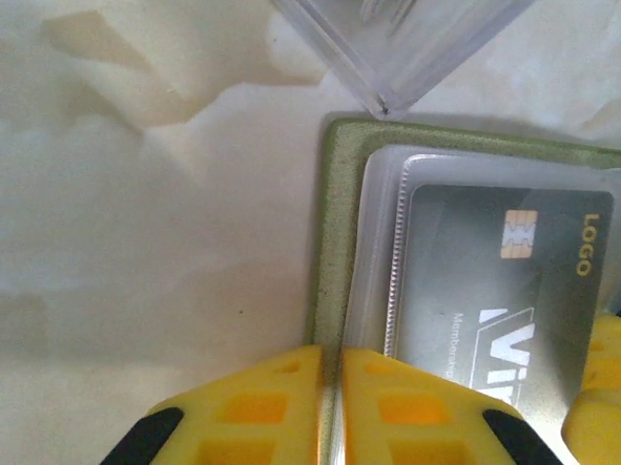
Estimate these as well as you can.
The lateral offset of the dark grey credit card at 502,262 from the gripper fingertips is 39 mm to the right.
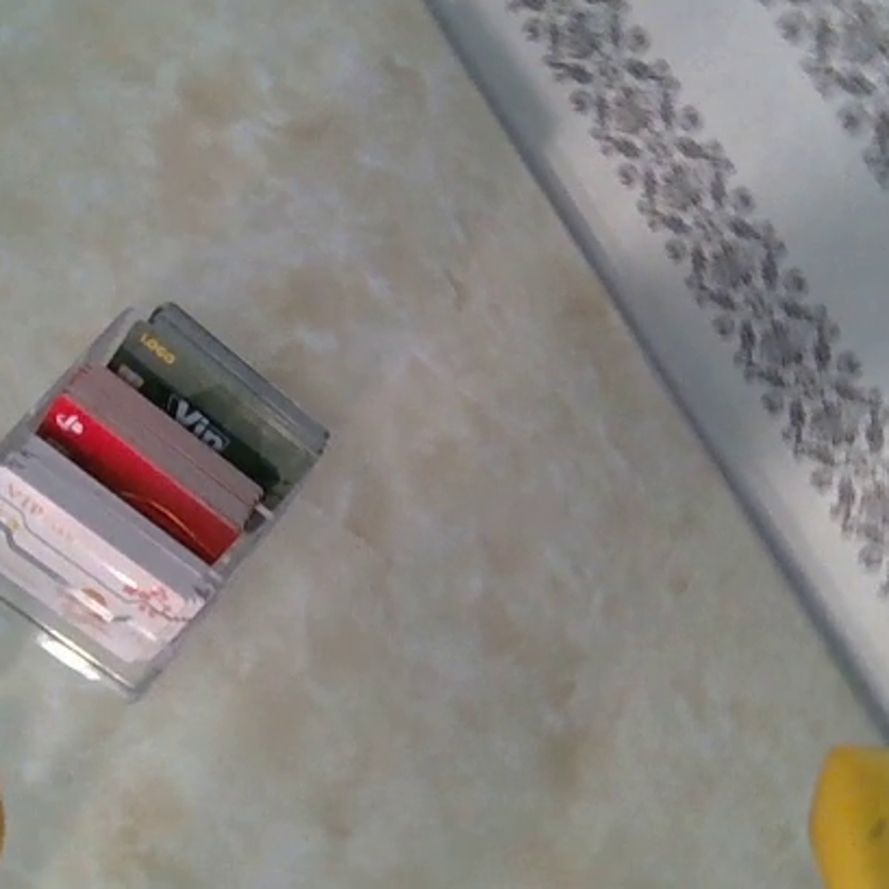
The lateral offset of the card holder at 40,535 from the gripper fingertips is 133 mm to the left.
